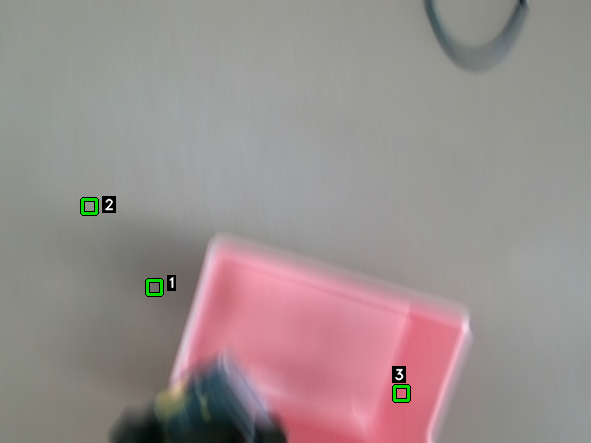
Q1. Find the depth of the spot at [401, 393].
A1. 34.0 cm.

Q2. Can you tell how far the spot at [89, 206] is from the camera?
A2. 34.0 cm.

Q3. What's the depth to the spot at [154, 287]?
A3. 34.6 cm.

